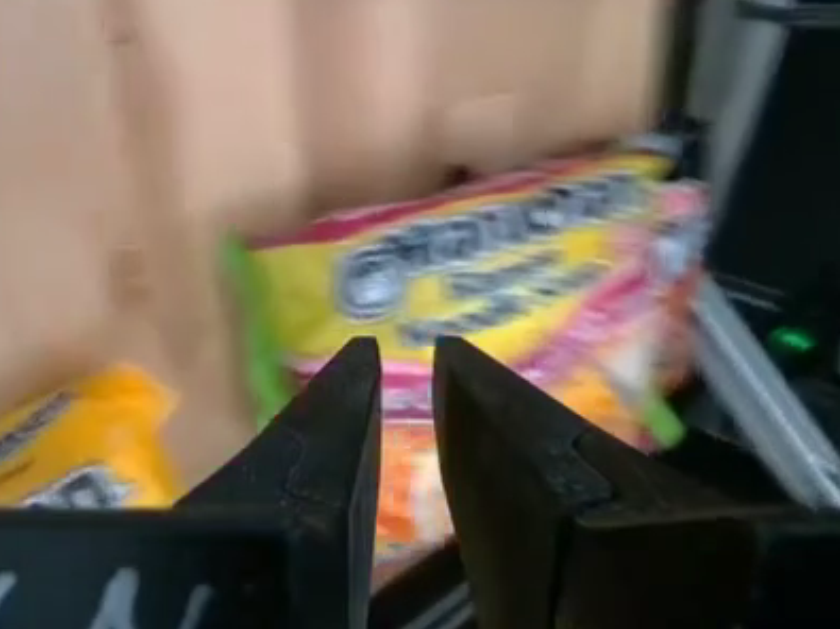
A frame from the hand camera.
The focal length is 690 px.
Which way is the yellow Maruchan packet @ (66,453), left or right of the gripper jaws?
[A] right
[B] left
[B]
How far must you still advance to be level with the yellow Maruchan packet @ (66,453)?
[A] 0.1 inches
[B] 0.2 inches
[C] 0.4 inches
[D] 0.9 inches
[D]
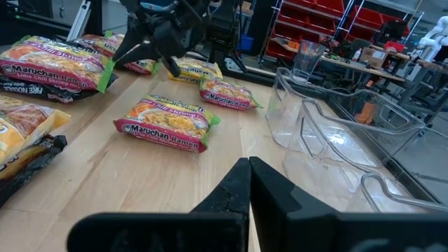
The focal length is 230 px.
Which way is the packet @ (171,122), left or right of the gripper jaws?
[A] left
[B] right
[A]
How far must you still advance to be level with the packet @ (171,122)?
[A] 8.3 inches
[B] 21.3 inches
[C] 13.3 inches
[A]
